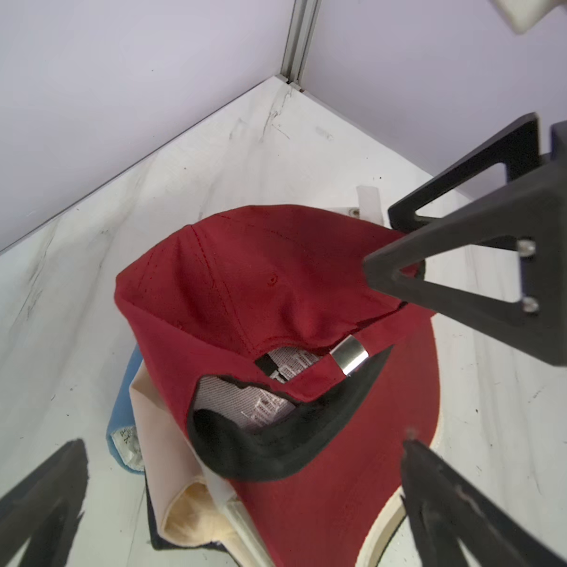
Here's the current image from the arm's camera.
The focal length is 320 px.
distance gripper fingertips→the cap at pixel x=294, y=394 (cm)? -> roughly 9.9cm
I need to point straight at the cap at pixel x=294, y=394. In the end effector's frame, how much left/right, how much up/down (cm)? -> right: 2.8cm, then down: 5.5cm
